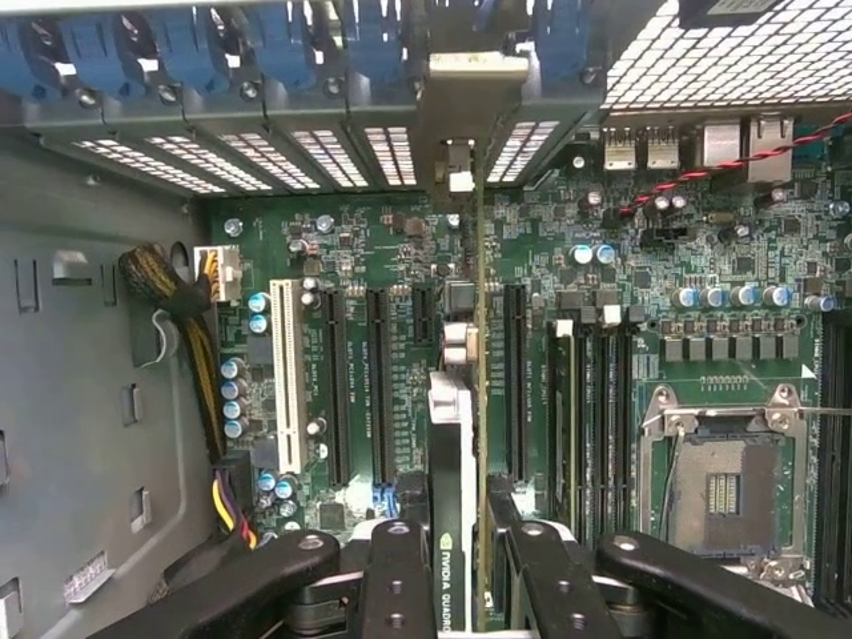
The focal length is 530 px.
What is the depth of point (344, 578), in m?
0.10
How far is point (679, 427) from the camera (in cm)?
23.6
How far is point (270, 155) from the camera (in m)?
0.17
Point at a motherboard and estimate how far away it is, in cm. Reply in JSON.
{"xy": [652, 338], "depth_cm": 23.8}
